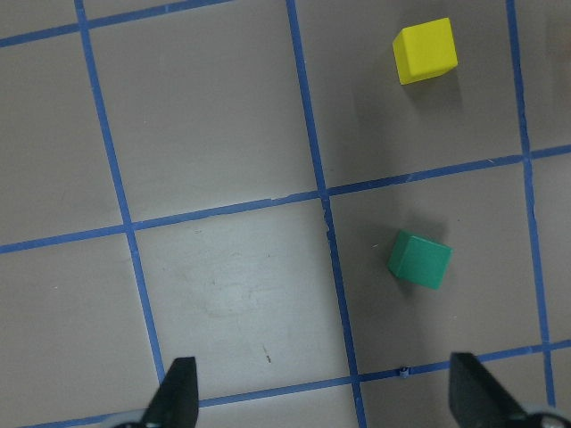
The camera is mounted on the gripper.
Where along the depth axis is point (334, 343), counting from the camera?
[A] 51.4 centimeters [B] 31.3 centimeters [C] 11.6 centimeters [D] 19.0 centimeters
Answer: A
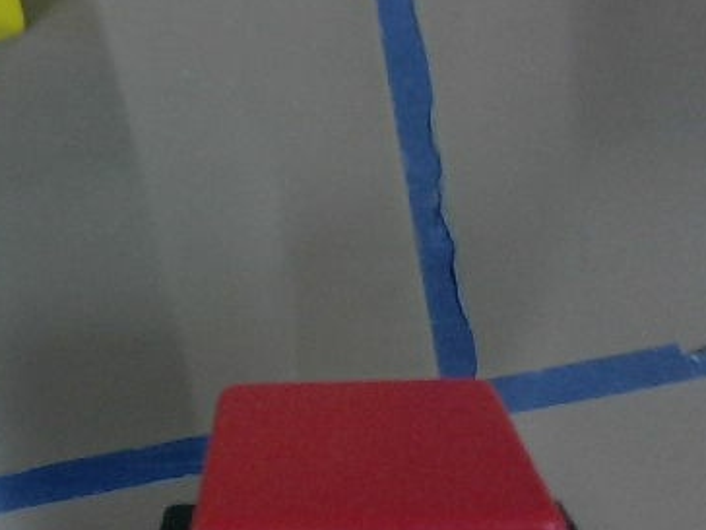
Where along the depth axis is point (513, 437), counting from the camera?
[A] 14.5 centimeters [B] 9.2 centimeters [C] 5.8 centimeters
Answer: A
